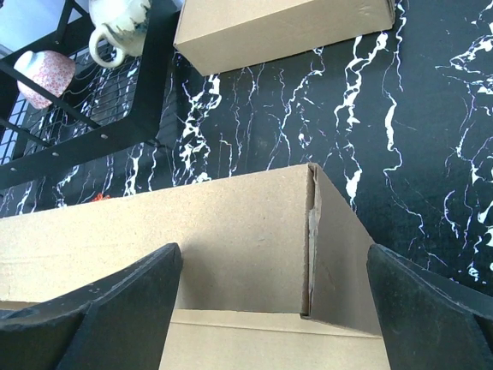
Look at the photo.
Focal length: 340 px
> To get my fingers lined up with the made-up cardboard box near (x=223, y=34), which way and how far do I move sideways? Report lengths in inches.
Left 2.4in.
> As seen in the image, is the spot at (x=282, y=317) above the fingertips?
No.
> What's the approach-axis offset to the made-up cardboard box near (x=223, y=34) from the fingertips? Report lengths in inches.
Around 12.9in.
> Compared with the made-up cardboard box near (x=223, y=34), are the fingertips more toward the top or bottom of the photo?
Bottom.
